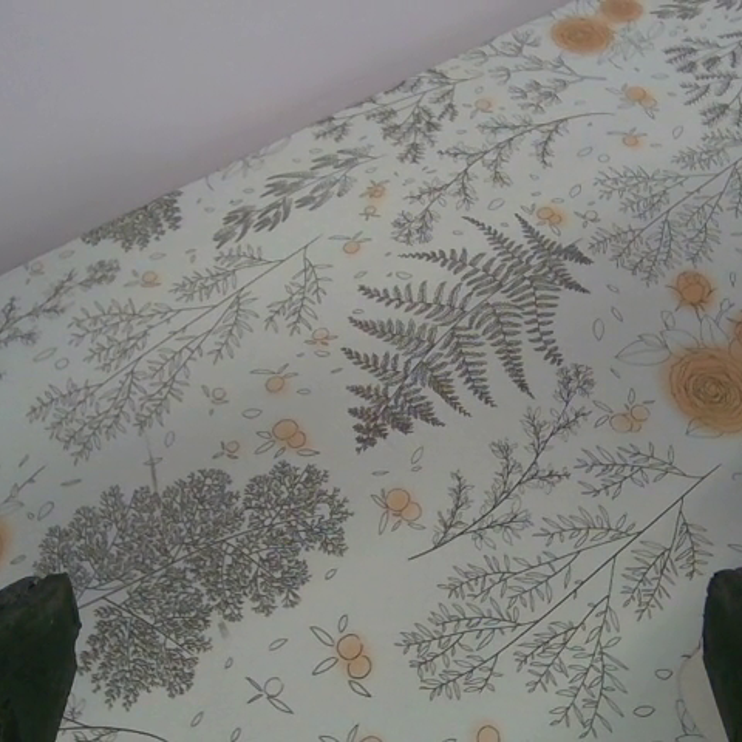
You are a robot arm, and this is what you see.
How much does the wrist need to advance for the fingertips to be even with the floral cloth at [492, 370]? Answer in mm. Answer: 211 mm
Is the gripper's aim off the floral cloth at [492, 370] by no more than 50 mm? (yes/no) Answer: no
